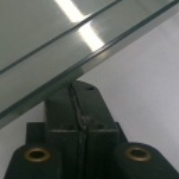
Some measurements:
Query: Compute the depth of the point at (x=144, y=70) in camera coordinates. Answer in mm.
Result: Approximately 131 mm
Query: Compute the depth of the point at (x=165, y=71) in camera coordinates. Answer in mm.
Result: Approximately 133 mm
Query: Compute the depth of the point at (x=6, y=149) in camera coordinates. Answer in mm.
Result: Approximately 95 mm
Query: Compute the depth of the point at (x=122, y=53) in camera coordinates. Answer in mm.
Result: Approximately 131 mm
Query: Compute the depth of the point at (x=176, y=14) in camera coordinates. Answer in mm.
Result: Approximately 145 mm
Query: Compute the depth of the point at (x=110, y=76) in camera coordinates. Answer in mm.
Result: Approximately 125 mm
